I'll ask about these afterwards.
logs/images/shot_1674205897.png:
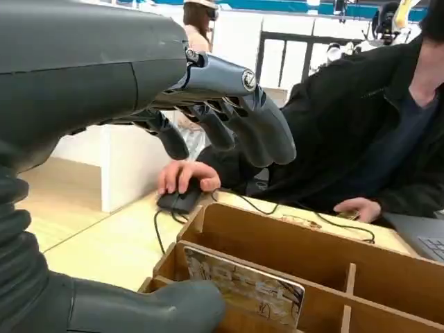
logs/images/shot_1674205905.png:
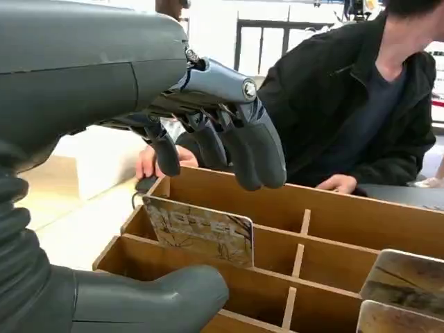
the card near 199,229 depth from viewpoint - 14.3 centimeters
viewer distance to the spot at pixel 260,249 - 16.8 centimeters
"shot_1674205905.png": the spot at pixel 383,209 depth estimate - 16.3 centimeters
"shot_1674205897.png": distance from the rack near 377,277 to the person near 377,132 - 53.0 centimeters
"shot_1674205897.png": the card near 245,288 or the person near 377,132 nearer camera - The card
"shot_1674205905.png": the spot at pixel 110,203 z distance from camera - 45.0 centimeters
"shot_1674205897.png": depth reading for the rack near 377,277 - 16.2 centimeters
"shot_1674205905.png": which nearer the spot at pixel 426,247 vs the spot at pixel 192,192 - The spot at pixel 426,247
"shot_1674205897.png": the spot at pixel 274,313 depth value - 13.6 centimeters
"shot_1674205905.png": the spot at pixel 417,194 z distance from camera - 53.8 centimeters
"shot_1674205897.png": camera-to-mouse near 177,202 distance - 48.5 centimeters
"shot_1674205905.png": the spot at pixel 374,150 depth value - 70.1 centimeters
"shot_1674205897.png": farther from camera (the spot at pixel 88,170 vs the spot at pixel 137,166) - The spot at pixel 88,170
